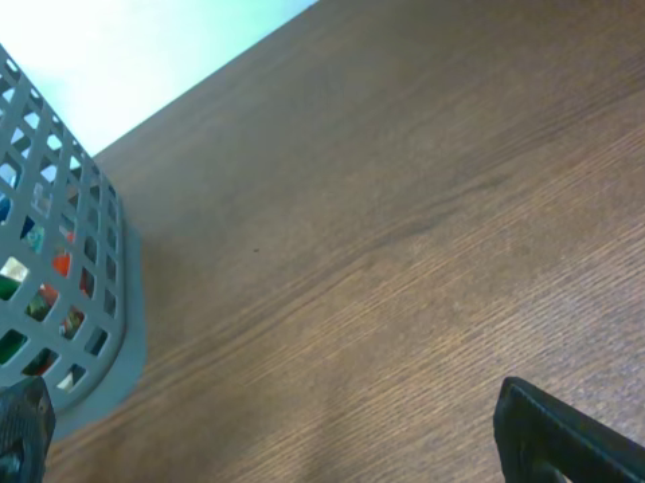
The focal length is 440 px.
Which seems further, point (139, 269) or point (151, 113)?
point (151, 113)

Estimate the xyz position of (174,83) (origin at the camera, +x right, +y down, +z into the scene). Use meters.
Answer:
(-0.198, -0.210, 0.560)

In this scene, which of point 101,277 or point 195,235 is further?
point 195,235

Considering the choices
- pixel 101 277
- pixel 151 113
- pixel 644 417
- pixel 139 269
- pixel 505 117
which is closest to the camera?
pixel 644 417

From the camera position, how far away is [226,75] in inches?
21.47

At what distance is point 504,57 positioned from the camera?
352 mm

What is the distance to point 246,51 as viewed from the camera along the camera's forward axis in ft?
1.865

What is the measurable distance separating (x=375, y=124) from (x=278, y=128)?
10.2 centimetres

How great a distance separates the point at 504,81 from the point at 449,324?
0.201 metres

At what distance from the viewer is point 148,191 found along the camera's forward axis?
0.443m

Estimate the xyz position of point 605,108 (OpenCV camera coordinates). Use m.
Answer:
(0.172, -0.082, 0.284)

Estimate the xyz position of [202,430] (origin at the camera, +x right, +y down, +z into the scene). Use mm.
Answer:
(-70, 110, 247)

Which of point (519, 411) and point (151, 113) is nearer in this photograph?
point (519, 411)

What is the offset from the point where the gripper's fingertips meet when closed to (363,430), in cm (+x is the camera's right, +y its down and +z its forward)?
(3.0, 5.8, 12.2)

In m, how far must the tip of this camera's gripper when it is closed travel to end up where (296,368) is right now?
0.160

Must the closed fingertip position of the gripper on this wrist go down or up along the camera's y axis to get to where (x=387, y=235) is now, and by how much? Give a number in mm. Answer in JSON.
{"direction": "up", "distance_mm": 38}

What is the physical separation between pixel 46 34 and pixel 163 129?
0.166 m

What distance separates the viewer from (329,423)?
22.4cm

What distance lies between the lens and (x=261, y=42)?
1.866 ft

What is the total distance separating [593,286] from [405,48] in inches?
11.25

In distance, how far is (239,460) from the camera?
228mm

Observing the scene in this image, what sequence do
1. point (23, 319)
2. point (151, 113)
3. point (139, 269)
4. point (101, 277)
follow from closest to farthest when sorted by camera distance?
point (23, 319), point (101, 277), point (139, 269), point (151, 113)

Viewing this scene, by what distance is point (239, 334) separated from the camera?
28.0 centimetres

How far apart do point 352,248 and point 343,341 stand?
6.6 cm

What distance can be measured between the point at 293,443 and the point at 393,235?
13.7 cm

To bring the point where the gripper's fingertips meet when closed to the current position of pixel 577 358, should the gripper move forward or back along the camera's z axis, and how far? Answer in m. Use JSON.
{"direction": "forward", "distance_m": 0.109}

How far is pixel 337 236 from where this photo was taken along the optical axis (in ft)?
0.990
